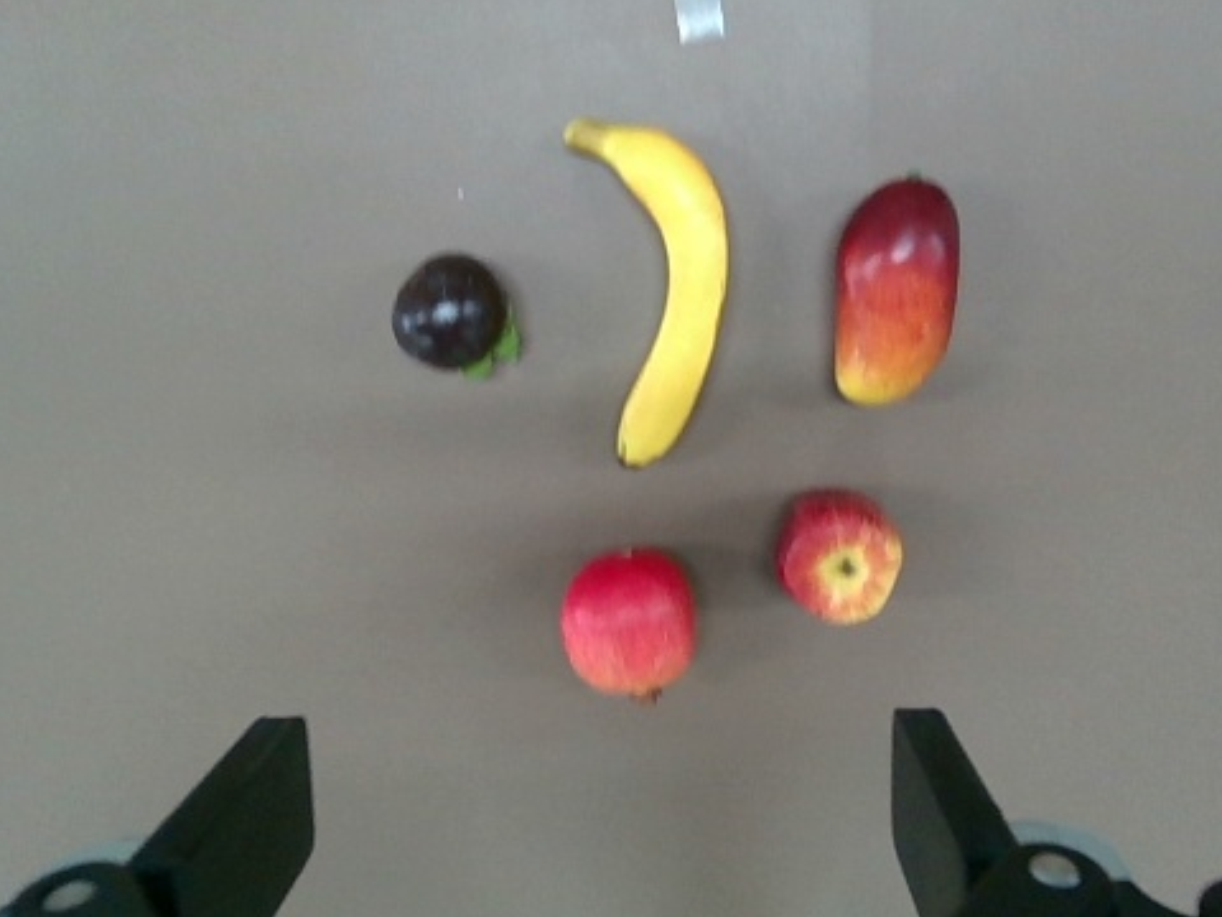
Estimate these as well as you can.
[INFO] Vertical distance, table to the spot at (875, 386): 4.2 cm
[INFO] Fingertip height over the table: 40.3 cm
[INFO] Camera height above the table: 55.2 cm
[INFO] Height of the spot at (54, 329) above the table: 0.0 cm
